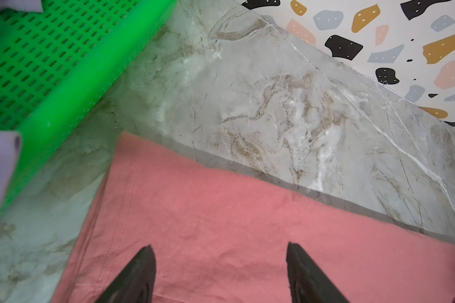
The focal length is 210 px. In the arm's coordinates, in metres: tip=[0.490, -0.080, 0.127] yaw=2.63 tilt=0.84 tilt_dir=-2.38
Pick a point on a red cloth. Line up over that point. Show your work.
Red cloth: pixel (218, 222)
Spot straight below the gripper: (182, 235)
Error right in the picture ≈ 0.034 m
Error up in the picture ≈ 0.010 m
Picture right, in the arm's axes = (cos(yaw), sin(yaw)) = (cos(2.63), sin(2.63)) = (-0.872, 0.490)
Picture up, in the arm's axes = (-sin(yaw), cos(yaw)) = (-0.490, -0.872)
Move = error right × picture right + error up × picture up = 0.034 × (-0.872, 0.490) + 0.010 × (-0.490, -0.872) = (-0.035, 0.008) m
New position = tip + move = (0.490, -0.080) + (-0.035, 0.008) = (0.455, -0.072) m
Distance to move = √((-0.035)² + 0.008²) = 0.036 m
Lined up before moving (within 0.02 m)? 0.036 ≥ 0.02, so no
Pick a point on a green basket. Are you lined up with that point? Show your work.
Green basket: pixel (58, 55)
Spot straight below the gripper: (182, 235)
Error right in the picture ≈ -0.125 m
Error up in the picture ≈ 0.149 m
Picture right, in the arm's axes = (cos(yaw), sin(yaw)) = (cos(2.63), sin(2.63)) = (-0.872, 0.490)
Picture up, in the arm's axes = (-sin(yaw), cos(yaw)) = (-0.490, -0.872)
Move = error right × picture right + error up × picture up = -0.125 × (-0.872, 0.490) + 0.149 × (-0.490, -0.872) = (0.036, -0.191) m
New position = tip + move = (0.490, -0.080) + (0.036, -0.191) = (0.526, -0.271) m
Distance to move = √(0.036² + (-0.191)²) = 0.194 m
Lined up (within 0.02 m)? 0.194 ≥ 0.02, so no
